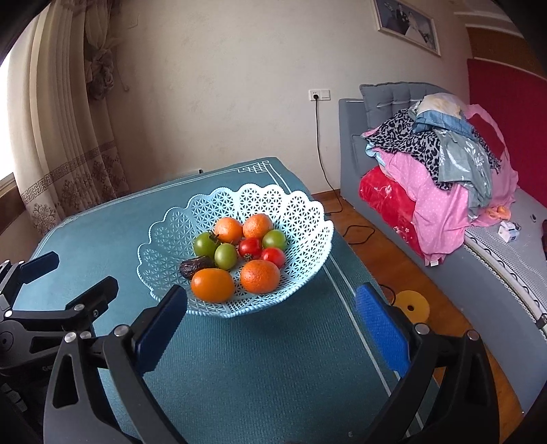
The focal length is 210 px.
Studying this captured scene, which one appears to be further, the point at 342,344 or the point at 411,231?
the point at 411,231

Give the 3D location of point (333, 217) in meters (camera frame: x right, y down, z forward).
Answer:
(0.486, -0.062, 1.594)

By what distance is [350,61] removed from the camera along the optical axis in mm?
1228

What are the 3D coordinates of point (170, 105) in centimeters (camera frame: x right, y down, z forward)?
(-69.0, -82.9, 115.1)

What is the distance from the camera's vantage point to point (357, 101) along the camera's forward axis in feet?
4.347

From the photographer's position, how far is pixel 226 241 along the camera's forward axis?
0.876 feet

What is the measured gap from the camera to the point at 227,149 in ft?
4.675

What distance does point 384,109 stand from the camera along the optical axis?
124.7cm

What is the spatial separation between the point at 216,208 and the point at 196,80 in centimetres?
132.3

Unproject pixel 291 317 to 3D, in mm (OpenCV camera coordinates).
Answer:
(19, 90, 190)

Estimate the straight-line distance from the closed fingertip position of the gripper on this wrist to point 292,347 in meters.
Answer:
0.081

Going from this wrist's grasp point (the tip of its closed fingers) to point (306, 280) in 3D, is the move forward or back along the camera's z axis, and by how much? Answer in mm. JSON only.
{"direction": "forward", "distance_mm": 22}

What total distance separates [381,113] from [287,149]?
811 mm

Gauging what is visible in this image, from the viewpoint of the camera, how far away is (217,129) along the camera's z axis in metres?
1.338

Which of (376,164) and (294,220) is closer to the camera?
(294,220)

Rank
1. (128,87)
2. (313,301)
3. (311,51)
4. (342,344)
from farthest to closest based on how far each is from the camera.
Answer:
(311,51) > (128,87) > (313,301) > (342,344)

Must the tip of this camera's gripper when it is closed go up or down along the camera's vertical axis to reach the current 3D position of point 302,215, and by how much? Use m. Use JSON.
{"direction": "up", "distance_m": 0.049}

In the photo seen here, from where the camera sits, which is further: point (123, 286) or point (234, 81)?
point (234, 81)

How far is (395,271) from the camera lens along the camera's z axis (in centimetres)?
106.5

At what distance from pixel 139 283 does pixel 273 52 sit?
1.590 meters

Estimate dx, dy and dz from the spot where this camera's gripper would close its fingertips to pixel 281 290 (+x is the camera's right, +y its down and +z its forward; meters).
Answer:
(0.009, 0.027, 0.069)

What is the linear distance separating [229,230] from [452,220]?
40.83 inches

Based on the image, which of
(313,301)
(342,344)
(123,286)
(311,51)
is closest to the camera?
(342,344)

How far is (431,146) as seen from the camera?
2.602 feet

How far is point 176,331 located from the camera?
184 millimetres

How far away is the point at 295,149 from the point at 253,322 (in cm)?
153.7

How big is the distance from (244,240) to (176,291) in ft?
0.519
